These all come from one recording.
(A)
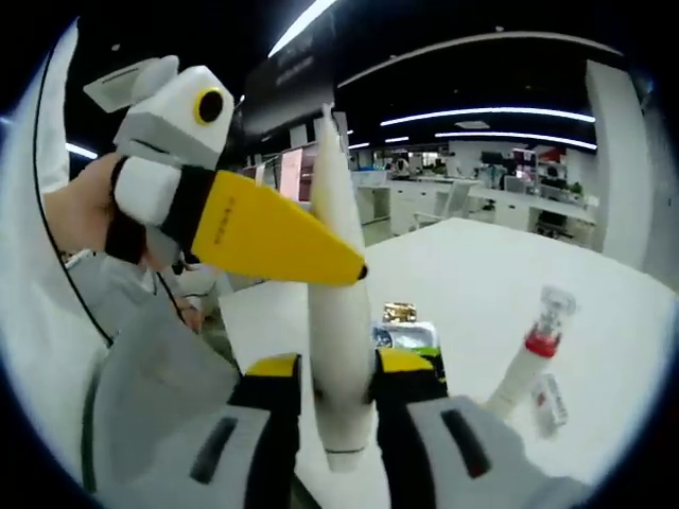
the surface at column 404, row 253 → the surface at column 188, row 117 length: 67 cm
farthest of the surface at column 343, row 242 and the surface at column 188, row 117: The surface at column 188, row 117
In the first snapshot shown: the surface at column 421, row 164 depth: 485 cm
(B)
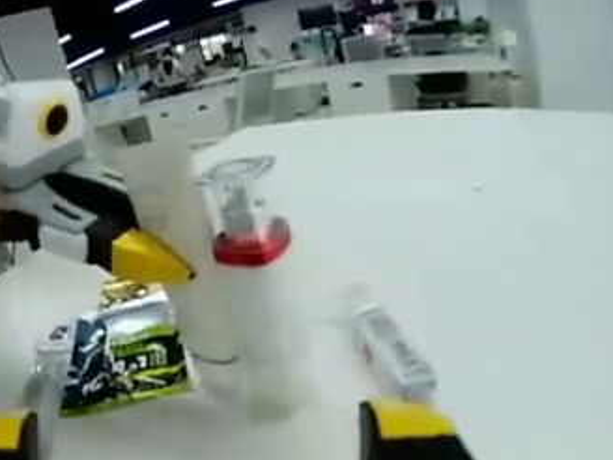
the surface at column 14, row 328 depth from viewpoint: 37 cm
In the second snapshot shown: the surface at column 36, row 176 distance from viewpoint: 22 cm
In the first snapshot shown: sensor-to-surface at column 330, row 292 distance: 8 cm
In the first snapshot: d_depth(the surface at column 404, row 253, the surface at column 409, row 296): 23 cm
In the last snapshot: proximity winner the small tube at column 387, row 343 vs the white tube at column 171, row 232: The white tube
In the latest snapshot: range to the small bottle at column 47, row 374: 26 cm
